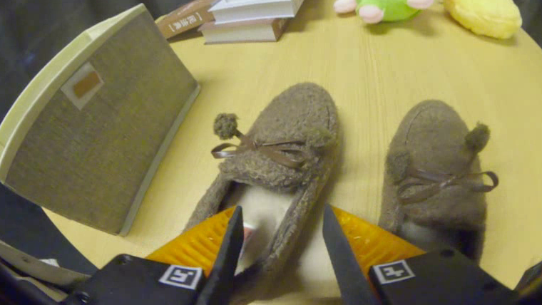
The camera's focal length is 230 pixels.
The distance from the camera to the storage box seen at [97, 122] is 19.3 centimeters.
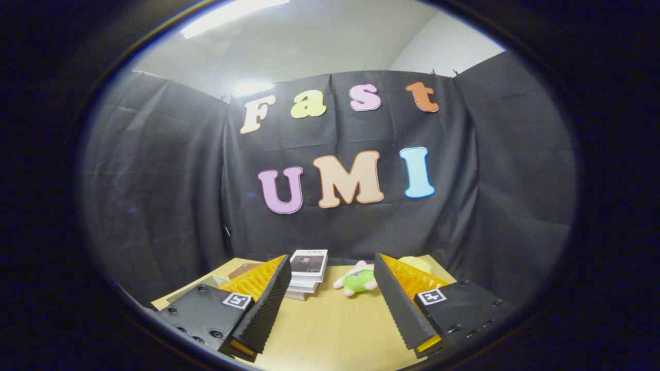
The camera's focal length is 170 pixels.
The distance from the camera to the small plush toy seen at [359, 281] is 51.2 centimeters.
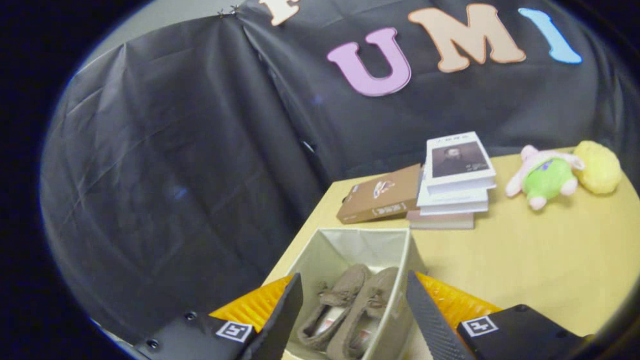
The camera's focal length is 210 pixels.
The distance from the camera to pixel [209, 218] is 66.7 centimeters.
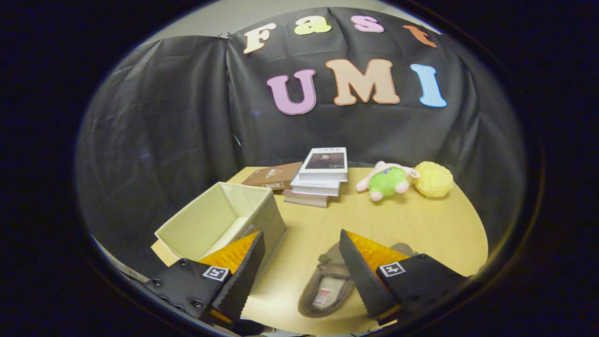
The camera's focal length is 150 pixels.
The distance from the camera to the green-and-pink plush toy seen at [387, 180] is 43.7 centimeters.
